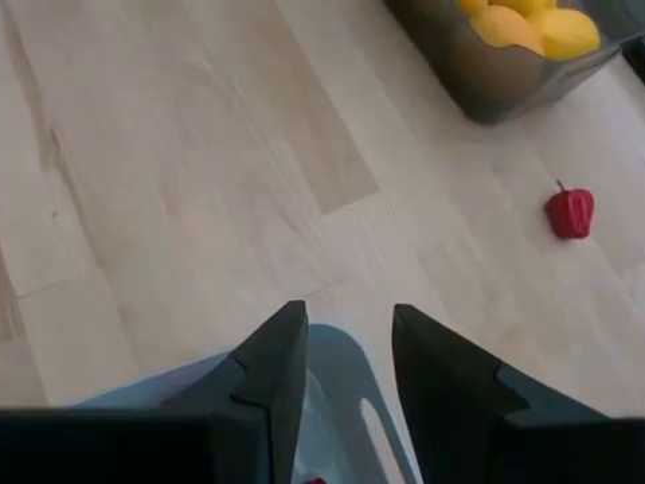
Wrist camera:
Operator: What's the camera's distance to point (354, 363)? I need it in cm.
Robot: About 19.9 cm.
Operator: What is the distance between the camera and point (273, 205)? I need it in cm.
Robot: About 29.3 cm.
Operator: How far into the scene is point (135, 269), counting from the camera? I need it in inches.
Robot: About 10.2 in.
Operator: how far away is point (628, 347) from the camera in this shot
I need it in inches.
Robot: About 12.4 in.
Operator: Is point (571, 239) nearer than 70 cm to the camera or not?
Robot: Yes.
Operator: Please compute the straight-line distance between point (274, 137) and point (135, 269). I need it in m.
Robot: About 0.131 m.
